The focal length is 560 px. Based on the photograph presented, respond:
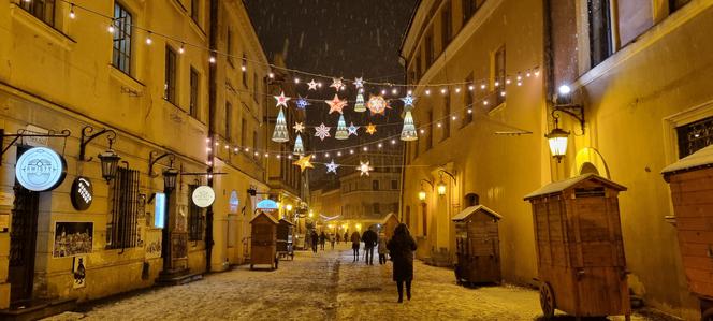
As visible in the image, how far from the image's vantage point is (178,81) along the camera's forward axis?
55.3ft

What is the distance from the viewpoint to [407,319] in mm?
9445

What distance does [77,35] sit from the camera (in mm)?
10844

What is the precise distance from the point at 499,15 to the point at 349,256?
20229mm

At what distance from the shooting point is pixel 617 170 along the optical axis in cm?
1082

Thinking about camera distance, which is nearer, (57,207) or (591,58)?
(57,207)

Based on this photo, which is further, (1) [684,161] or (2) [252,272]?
(2) [252,272]

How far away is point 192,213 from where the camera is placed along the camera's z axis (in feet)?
60.6

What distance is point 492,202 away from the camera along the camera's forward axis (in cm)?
1748

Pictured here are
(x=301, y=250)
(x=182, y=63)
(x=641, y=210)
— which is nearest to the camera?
(x=641, y=210)

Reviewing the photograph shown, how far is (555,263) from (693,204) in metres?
2.67

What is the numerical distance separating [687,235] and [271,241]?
50.9 ft

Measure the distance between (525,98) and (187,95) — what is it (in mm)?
10216

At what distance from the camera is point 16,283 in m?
9.41

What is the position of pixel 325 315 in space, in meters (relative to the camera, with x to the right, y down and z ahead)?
(-0.54, 2.73, 9.93)

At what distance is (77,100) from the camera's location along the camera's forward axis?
1080 centimetres

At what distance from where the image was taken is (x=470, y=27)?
19797mm

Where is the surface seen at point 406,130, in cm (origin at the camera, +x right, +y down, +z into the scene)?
(197, -119, 2216)

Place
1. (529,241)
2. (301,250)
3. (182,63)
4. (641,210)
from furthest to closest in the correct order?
(301,250) → (182,63) → (529,241) → (641,210)

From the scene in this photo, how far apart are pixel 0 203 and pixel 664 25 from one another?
10893 millimetres

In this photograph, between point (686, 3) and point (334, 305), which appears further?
point (334, 305)

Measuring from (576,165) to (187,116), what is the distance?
1140cm

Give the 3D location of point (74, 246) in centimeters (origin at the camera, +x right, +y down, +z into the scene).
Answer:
(-538, 164, 1073)
